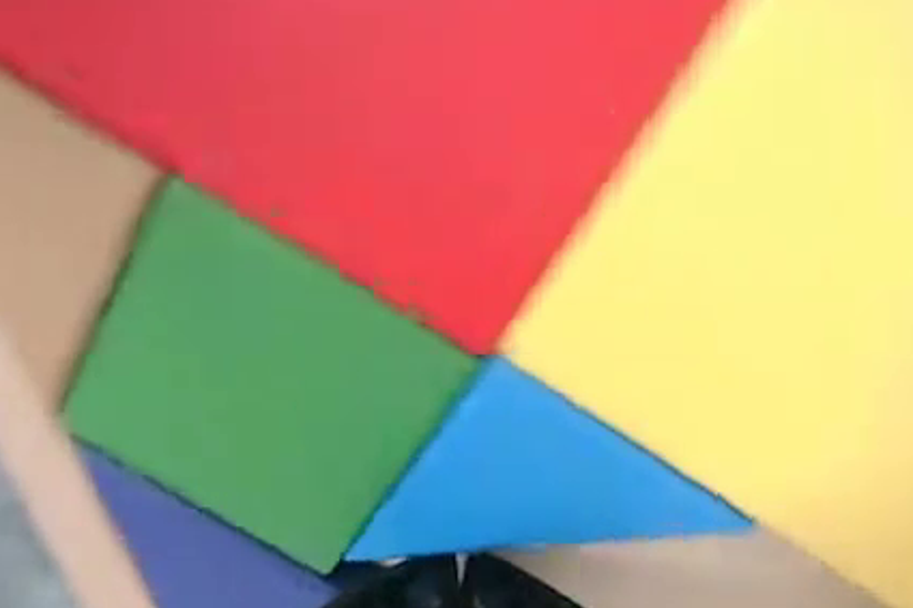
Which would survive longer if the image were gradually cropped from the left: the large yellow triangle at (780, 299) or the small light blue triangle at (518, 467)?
The large yellow triangle

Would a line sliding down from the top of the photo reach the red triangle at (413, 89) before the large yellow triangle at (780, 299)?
Yes

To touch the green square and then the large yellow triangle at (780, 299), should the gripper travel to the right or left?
Right

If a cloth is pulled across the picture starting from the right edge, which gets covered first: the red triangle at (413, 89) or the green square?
The red triangle

